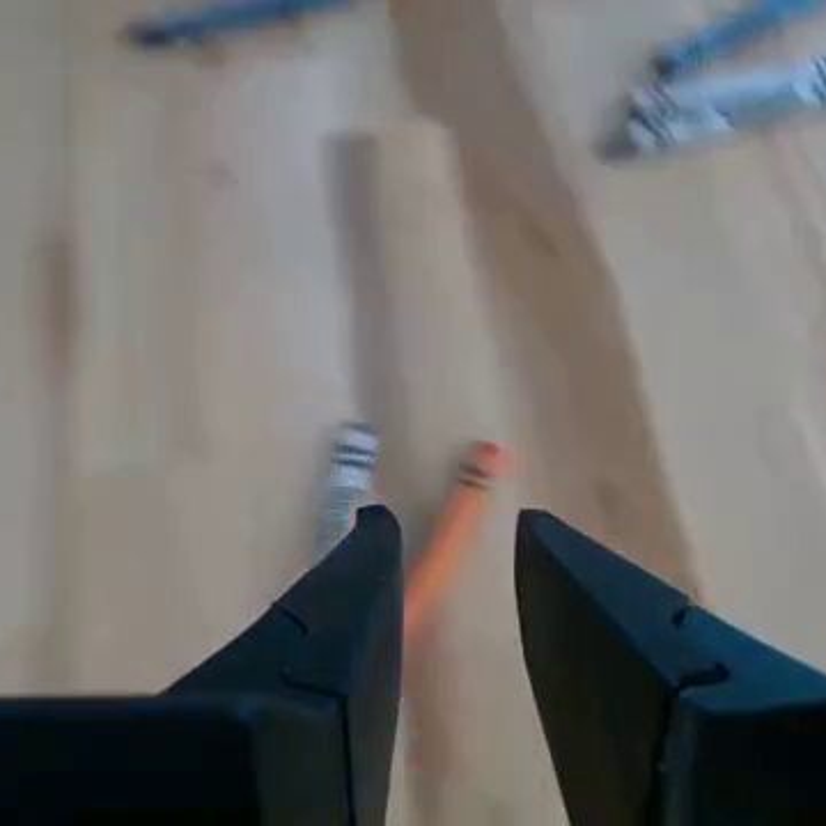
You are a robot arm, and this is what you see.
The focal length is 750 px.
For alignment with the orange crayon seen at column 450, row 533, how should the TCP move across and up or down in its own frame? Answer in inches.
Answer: right 0.2 in, down 2.0 in
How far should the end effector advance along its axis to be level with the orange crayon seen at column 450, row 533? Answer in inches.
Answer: 3.6 in
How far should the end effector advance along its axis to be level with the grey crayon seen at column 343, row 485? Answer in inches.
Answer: 4.1 in
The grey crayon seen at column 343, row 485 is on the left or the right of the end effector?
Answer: left
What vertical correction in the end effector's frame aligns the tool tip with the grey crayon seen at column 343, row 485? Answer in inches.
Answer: down 1.7 in
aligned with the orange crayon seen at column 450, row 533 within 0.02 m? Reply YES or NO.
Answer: NO
